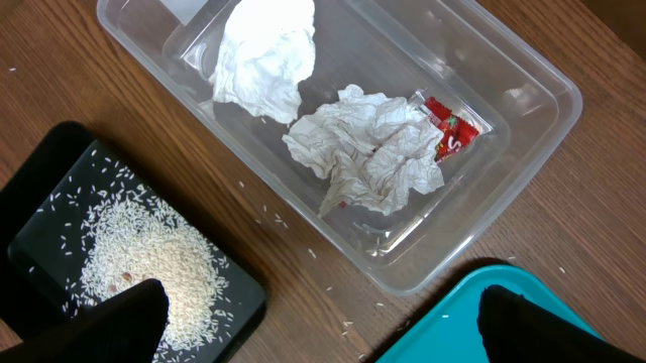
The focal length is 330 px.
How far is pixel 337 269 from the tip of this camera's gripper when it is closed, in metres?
0.23

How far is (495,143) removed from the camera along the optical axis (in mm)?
310

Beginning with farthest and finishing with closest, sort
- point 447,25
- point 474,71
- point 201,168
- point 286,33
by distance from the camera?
point 201,168, point 286,33, point 474,71, point 447,25

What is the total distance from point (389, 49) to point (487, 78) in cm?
9.6

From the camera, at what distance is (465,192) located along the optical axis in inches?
12.27

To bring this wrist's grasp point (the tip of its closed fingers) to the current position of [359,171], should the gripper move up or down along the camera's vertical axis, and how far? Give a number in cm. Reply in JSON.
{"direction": "up", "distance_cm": 4.2}

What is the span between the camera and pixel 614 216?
303 millimetres

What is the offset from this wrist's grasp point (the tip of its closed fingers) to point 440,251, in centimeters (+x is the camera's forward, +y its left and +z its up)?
(12.6, -8.0, -1.3)

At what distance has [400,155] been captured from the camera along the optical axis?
0.882 feet

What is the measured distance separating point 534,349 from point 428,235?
24.8 centimetres

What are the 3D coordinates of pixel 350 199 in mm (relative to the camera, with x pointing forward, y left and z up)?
(250, -20, -13)

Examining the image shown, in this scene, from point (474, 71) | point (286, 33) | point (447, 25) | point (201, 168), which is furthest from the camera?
point (201, 168)

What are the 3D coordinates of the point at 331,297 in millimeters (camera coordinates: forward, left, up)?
(320, -7, -113)

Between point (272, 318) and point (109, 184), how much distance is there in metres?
0.22

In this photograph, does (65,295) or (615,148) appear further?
(65,295)

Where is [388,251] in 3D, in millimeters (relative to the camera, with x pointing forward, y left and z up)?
(316, -62, -67)

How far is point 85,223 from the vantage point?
0.34 m

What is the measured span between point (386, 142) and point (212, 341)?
0.841 feet

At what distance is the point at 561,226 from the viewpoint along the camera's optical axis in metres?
0.31

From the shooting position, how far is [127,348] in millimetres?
80

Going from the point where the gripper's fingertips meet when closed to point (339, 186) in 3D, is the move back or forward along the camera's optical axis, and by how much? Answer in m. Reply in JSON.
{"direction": "forward", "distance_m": 0.158}

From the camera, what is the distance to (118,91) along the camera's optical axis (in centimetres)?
34.8

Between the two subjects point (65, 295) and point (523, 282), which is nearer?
point (523, 282)

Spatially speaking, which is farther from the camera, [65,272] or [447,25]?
[65,272]

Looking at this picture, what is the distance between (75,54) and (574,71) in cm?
51.6

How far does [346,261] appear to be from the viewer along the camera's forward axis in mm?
320

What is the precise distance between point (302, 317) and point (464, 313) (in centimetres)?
15.5
